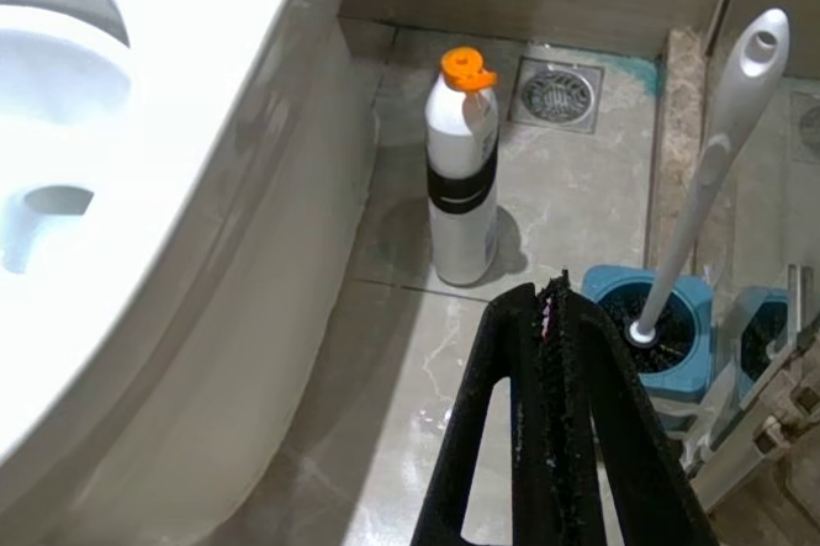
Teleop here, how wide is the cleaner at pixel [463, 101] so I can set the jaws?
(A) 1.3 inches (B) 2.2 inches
B
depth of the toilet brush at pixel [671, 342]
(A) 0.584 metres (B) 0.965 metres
A
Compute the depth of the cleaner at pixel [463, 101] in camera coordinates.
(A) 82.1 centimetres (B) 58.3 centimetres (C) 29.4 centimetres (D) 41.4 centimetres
B
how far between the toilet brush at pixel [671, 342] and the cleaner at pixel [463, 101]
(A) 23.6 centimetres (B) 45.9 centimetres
A
